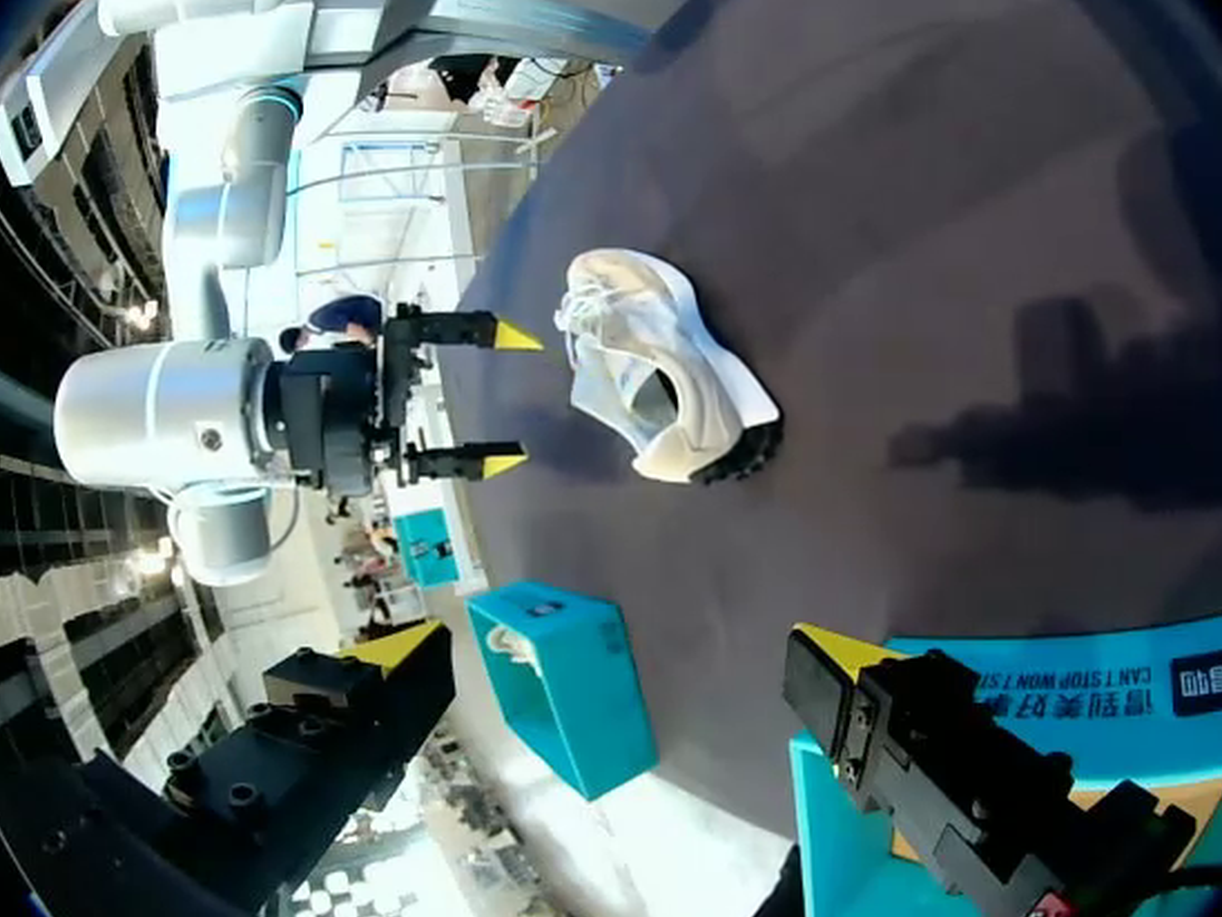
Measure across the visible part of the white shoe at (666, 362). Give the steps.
True span ≈ 12.8 cm
Endpoints: (591, 415), (708, 333)
Apparent span = √((708 − 591)² + (415 − 333)²) = 143 px
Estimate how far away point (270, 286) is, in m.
2.87
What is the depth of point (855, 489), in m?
0.33
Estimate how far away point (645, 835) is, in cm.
261.3
